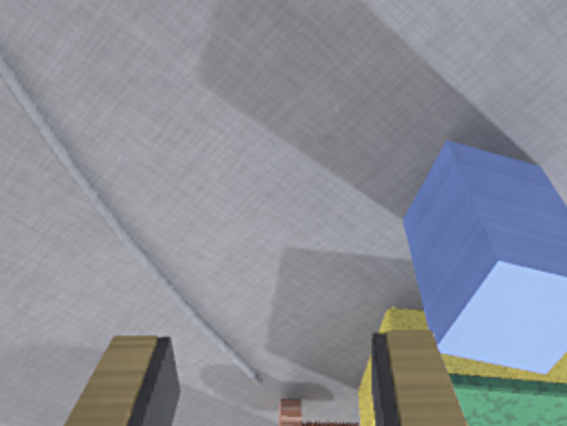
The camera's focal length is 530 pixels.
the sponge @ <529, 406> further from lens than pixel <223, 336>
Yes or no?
no

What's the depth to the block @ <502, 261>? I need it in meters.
0.132 meters

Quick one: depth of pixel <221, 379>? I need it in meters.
0.265 meters

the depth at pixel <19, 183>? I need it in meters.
0.190 meters

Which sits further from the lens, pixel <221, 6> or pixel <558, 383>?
pixel <558, 383>

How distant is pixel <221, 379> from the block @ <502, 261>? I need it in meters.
0.169 meters

